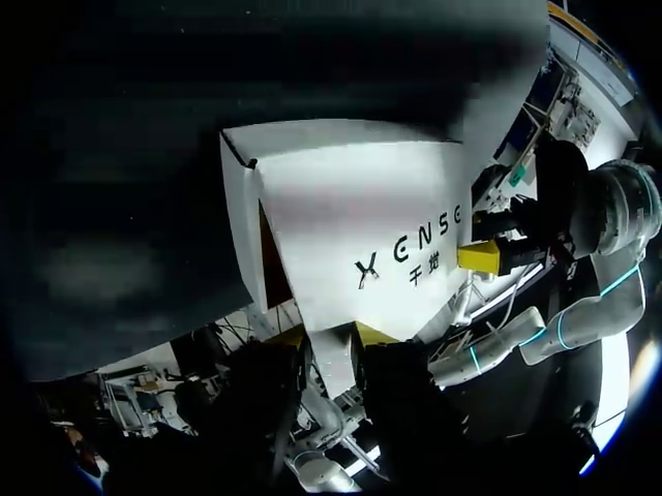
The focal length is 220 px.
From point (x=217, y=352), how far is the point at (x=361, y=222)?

Going straight from point (x=217, y=352) to the point at (x=361, y=222) covers 151.2 centimetres.

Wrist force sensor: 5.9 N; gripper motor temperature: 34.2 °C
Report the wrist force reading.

5.9 N

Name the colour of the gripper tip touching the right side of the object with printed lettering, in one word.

Yellow

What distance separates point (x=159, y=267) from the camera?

From where the picture was taken, point (x=159, y=267) is about 11.4 centimetres away.

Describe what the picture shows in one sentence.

A wrist camera view shows robot grippers with yellow tips holding a white box printed with dark lettering, with a white robot arm and a cluttered workspace around it.

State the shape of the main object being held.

It is box-shaped, with flat, roughly rectangular sides.

